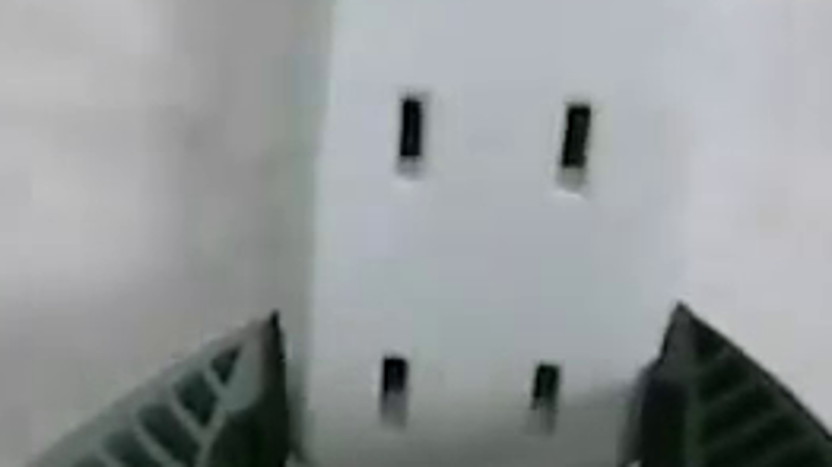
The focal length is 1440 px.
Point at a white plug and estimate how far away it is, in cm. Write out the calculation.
Pixel: (496, 192)
Edges: (318, 104), (685, 134)
Size in the image = sqrt((685 - 318)^2 + (134 - 104)^2) = 368 px
Physical size ≈ 2.8 cm
Distance from the camera = focal length * physical size / size in the image = 1440 * 2.8 / 368 = 11.0 cm
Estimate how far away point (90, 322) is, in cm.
12.1
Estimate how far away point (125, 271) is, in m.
0.118
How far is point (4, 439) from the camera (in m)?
0.126
